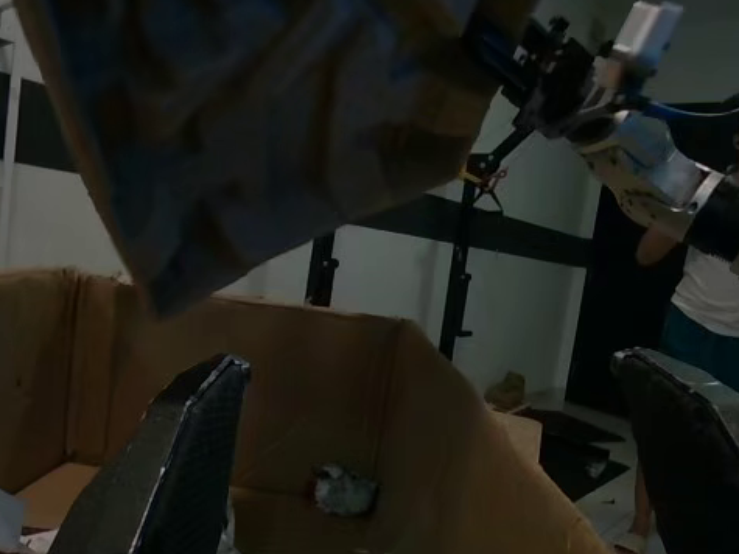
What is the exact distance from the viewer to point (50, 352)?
453 mm

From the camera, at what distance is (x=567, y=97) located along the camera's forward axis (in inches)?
17.01

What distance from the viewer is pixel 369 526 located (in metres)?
0.477

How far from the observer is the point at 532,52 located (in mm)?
422

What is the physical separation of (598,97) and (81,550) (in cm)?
43.7

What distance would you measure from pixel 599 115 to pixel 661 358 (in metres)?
0.369

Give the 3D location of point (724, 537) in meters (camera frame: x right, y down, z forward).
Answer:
(0.042, 0.031, 0.075)

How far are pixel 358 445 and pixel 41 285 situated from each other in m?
0.268

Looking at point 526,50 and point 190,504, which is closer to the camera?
point 190,504

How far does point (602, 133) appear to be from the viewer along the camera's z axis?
1.425 ft

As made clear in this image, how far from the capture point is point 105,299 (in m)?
0.484

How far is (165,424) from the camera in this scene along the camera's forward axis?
3.20 inches

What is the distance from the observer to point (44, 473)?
0.463m

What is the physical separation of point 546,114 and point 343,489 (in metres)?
0.318

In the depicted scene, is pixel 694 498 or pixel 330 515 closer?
pixel 694 498

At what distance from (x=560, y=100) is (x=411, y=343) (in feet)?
0.660

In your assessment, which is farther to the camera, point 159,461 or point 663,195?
point 663,195

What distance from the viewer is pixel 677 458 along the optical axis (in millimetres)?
87

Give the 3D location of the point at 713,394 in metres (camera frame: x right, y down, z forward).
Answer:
(0.046, 0.016, 0.085)

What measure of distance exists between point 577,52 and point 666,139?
0.088 m

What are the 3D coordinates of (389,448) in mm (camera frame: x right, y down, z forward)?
(15, 131, 482)
